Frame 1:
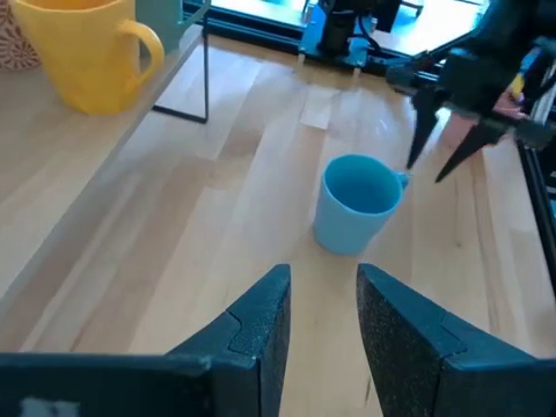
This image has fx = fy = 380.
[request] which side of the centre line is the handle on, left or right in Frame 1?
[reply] left
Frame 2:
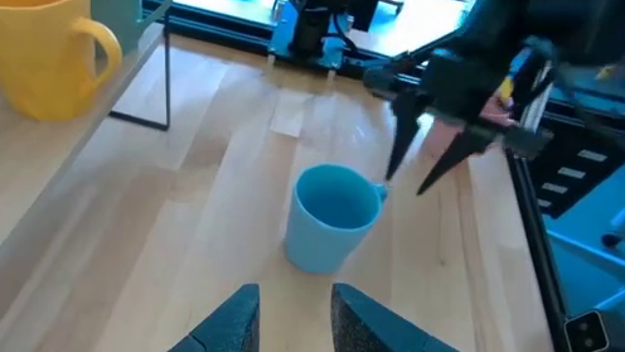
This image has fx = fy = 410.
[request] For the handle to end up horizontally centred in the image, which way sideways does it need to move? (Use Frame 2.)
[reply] right
